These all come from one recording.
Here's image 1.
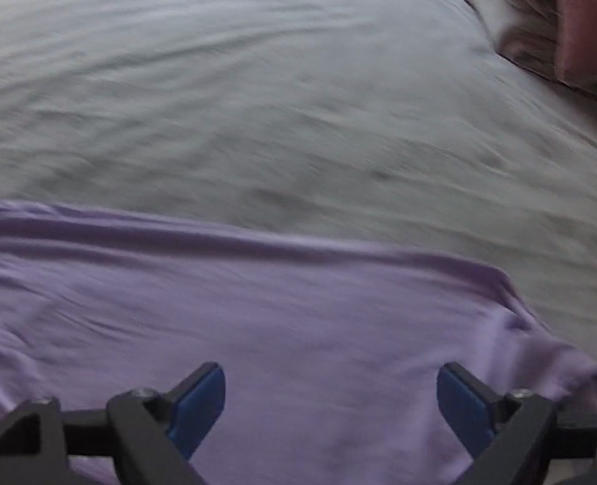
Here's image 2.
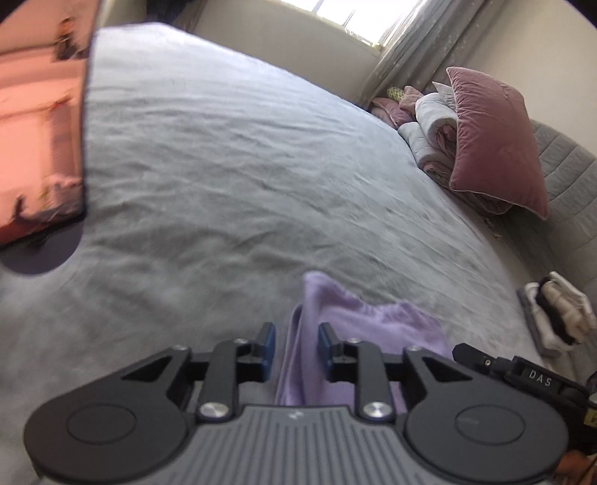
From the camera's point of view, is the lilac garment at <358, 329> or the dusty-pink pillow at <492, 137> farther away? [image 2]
dusty-pink pillow
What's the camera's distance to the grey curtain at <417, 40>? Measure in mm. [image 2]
1595
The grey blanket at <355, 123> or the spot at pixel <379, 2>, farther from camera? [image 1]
spot at pixel <379, 2>
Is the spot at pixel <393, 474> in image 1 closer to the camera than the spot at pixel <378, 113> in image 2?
yes
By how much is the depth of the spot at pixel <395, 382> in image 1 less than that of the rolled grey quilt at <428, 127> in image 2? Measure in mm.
698
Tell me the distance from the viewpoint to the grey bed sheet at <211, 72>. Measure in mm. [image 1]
437
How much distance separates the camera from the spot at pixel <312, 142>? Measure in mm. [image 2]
529
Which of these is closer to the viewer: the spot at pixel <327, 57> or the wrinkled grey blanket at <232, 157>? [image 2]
wrinkled grey blanket at <232, 157>
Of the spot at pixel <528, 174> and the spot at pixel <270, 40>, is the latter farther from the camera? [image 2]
yes
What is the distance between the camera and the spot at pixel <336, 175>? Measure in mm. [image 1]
354
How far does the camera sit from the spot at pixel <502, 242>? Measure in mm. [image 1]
341
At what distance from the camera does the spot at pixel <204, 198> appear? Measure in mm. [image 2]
261
